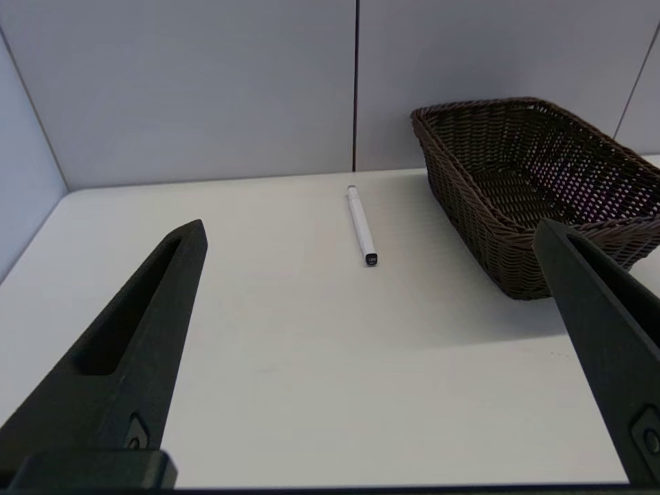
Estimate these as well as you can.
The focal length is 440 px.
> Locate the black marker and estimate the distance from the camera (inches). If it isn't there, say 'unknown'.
x=362, y=224, 20.6 in
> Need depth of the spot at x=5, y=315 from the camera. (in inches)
17.0
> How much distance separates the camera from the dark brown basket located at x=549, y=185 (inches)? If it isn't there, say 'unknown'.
22.0
